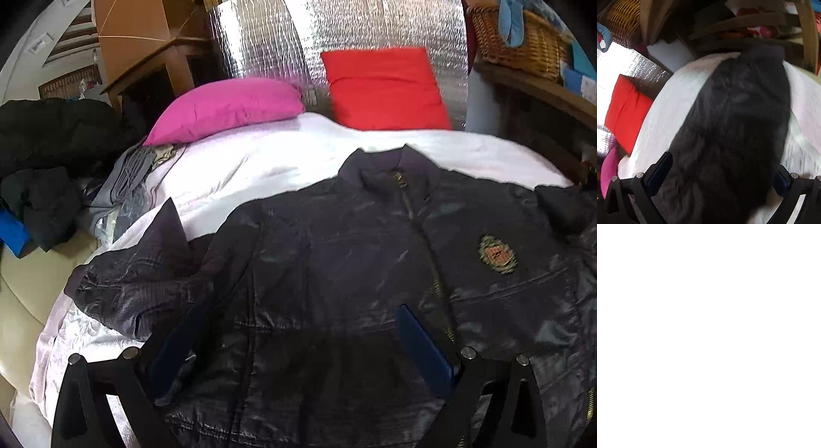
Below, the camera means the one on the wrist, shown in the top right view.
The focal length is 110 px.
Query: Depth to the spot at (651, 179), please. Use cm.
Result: 6.2cm.
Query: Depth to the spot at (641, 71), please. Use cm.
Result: 57.7cm.
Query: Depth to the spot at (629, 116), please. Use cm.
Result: 49.6cm.
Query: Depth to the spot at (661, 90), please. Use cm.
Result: 39.3cm.
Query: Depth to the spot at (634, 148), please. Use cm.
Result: 39.5cm.
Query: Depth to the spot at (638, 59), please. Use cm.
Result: 52.3cm.
